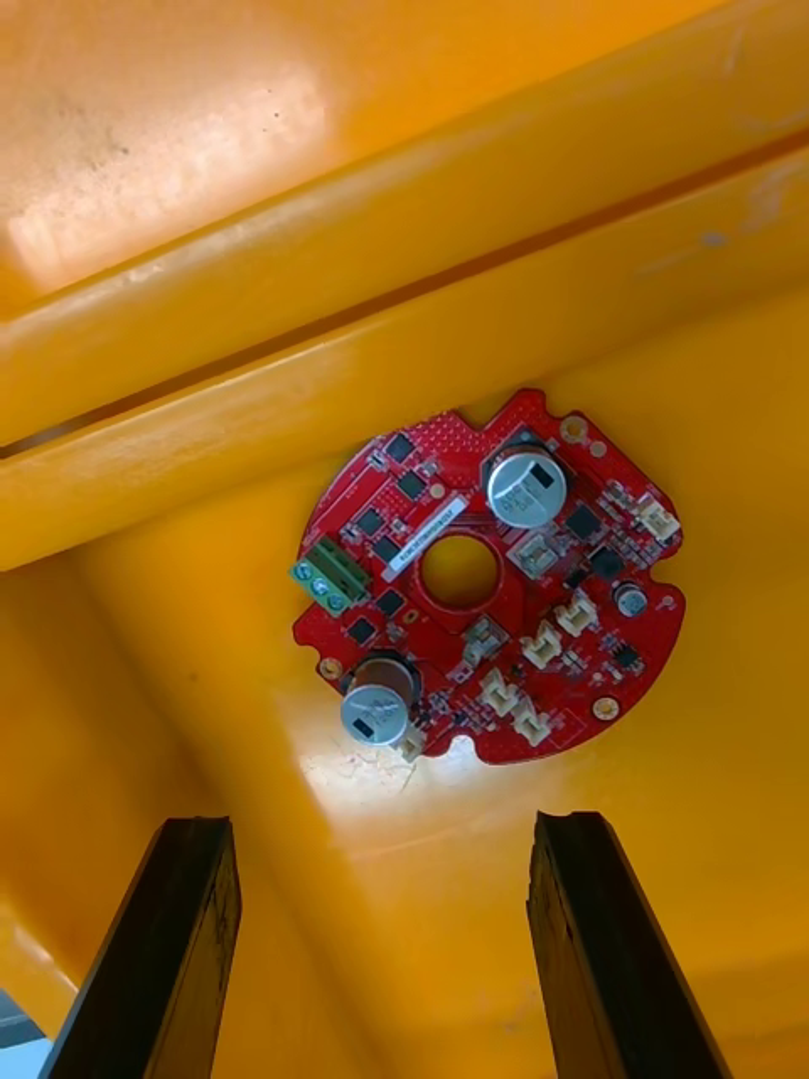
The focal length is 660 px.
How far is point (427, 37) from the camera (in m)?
0.12
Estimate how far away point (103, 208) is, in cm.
13.7
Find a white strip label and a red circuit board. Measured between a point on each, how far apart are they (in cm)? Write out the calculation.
White strip label: at (433, 526), depth ≈ 15.7 cm
Red circuit board: at (450, 462), depth ≈ 15.3 cm
Gap in the image plane ≈ 1.5 cm
Depth gap = 15.7 − 15.3 = 0.4 cm
Straight-line distance = √(gap in the image plane² + depth gap²) = √(1.5² + 0.4²) = 1.6 cm
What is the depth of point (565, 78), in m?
0.07
